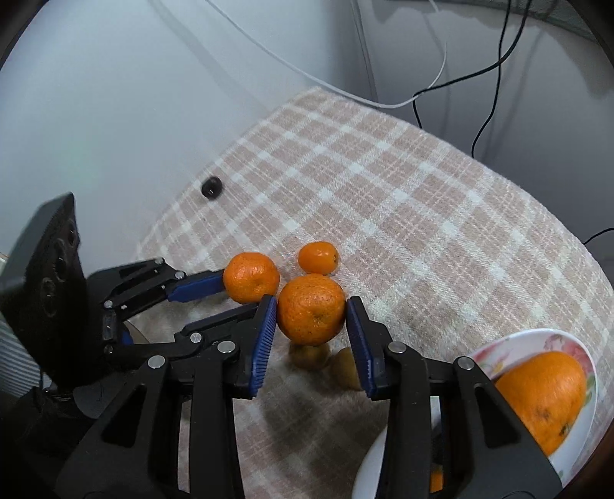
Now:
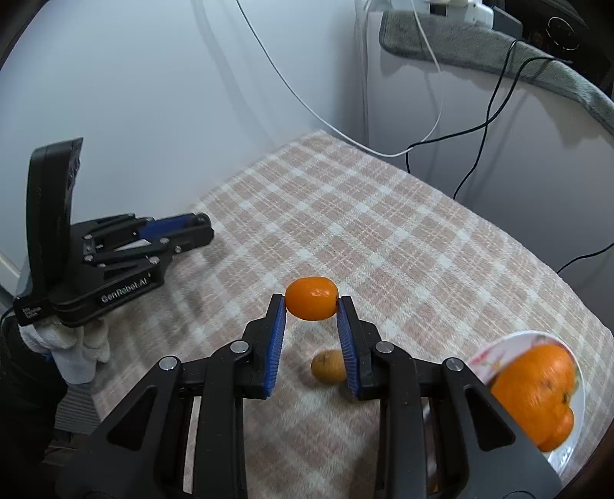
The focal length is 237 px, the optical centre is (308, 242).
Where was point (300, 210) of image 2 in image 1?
[289, 177]
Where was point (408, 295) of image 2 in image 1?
[403, 270]
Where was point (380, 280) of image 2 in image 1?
[371, 251]
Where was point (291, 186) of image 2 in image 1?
[282, 151]
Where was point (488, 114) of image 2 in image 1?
[500, 52]
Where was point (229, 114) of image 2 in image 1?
[210, 88]
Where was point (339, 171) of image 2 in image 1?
[333, 129]
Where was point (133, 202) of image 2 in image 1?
[131, 192]
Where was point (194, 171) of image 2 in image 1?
[185, 151]
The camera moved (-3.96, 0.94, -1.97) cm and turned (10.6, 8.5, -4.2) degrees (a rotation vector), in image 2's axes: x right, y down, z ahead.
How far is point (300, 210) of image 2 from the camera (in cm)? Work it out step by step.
In image 1: (289, 177)
Lens distortion: small
With the camera's turn undone = (289, 177) rotated by (-10.6, -8.5, 4.2) degrees = (257, 219)
Disparity in x = 257 - 300 = -43 px
Pixels from centre = 257 - 308 = -51 px
Depth = (focal length * move right - pixels from centre * move ahead) / disparity = (237 * (-3.96) - (-51) * (-1.97)) / (-43) = (-938.52 - 100.47) / (-43) = -1038.99 / (-43) = 24.2 cm
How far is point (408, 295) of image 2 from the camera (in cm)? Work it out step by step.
In image 1: (403, 270)
Lens distortion: too large to triangulate
Estimated depth ≈ 17.3 cm
